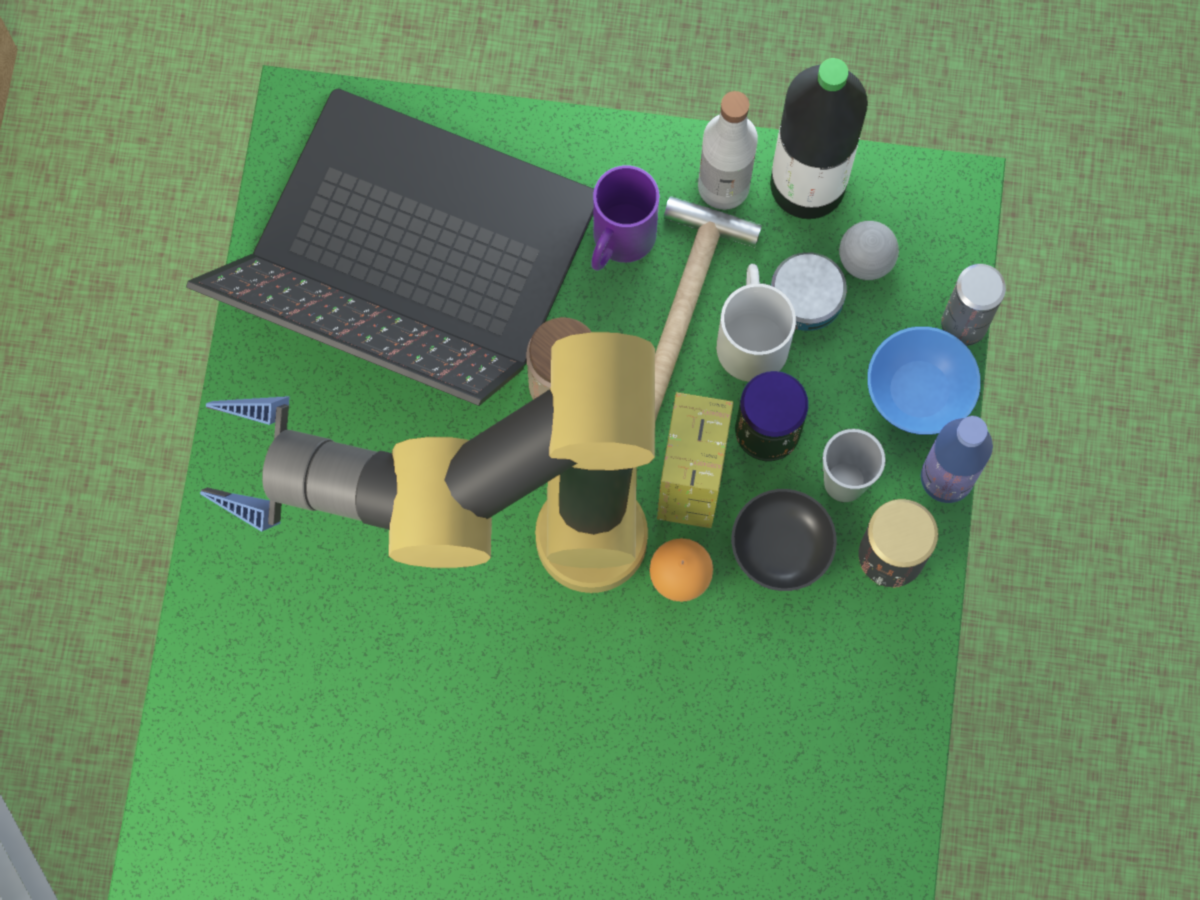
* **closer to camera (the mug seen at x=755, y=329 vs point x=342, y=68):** The mug seen at x=755, y=329.
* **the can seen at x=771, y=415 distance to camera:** 2.6 m.
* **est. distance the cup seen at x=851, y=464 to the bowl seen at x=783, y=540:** 0.1 m.
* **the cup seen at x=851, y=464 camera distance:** 2.7 m.
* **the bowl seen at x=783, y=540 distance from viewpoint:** 2.7 m.
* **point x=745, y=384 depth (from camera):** 2.8 m.
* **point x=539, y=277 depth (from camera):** 2.8 m.
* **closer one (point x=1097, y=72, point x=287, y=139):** Point x=287, y=139.
